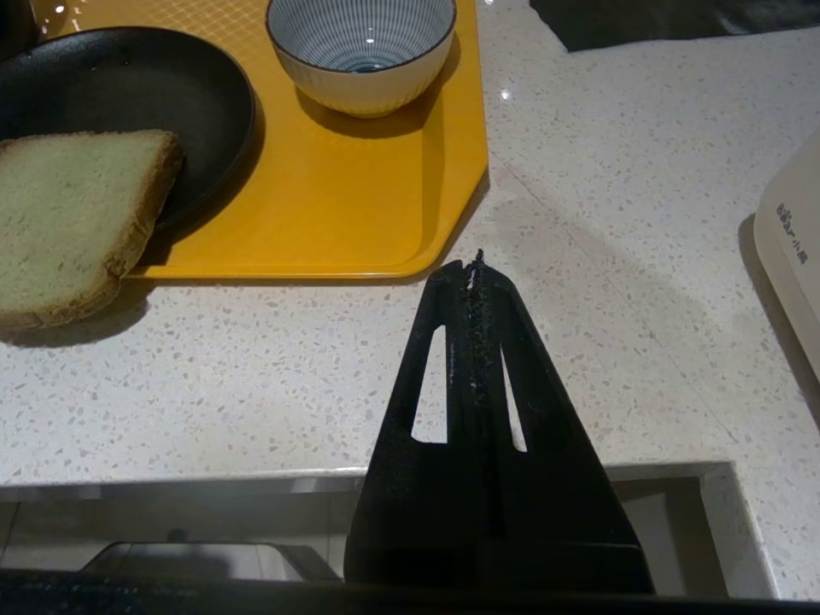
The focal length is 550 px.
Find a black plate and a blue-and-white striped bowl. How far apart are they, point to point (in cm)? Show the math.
Black plate: at (105, 85), depth ≈ 35.2 cm
Blue-and-white striped bowl: at (362, 46), depth ≈ 36.1 cm
Gap in the image plane ≈ 16.7 cm
Depth gap = 36.1 - 35.2 = 0.9 cm
Total distance = √(gap in the image plane² + depth gap²) = √(16.7² + 0.9²) = 16.7 cm
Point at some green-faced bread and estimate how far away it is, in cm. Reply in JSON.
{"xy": [49, 225], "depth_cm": 27.4}
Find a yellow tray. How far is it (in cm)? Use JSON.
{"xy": [343, 205], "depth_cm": 31.4}
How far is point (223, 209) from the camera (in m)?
0.315
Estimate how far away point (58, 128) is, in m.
0.336
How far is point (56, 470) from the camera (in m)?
0.241
